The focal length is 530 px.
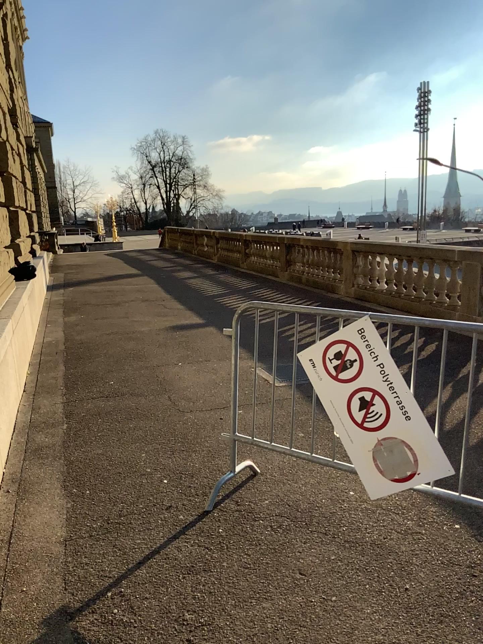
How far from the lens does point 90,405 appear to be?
448cm

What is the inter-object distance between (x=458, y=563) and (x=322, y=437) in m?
1.48

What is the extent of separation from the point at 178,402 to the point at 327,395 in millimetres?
2142

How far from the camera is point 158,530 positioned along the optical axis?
2.70 metres

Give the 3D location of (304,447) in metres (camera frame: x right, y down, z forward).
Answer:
(0.45, 0.93, 3.69)

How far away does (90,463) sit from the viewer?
11.3ft

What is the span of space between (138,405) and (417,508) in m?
2.45

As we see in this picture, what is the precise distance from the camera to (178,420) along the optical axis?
13.7 ft

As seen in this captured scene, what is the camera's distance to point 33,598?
2223 millimetres

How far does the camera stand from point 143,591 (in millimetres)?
2268

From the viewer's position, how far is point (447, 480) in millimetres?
2561

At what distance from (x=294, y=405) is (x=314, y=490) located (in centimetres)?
127

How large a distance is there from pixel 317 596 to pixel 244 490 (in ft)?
3.01

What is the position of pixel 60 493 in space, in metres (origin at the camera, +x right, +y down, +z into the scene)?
(-1.05, 1.04, 3.07)

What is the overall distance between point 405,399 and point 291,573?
943mm

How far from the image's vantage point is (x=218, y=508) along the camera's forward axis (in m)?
2.90

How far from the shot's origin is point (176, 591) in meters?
2.27

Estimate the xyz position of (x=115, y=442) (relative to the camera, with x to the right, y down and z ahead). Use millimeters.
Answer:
(-886, 908, 3754)
